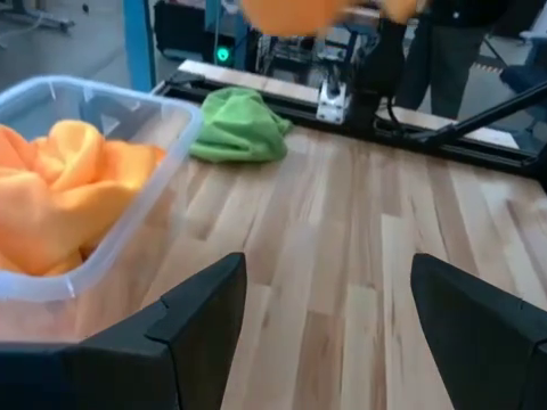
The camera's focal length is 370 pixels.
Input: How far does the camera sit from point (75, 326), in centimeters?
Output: about 29.8 cm
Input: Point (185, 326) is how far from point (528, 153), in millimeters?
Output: about 831 mm
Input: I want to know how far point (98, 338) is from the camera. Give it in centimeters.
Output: about 6.3 cm
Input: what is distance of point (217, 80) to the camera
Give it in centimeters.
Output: about 76.9 cm
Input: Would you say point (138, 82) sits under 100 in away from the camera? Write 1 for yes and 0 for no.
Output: 1
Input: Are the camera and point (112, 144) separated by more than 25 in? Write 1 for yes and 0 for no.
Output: 0
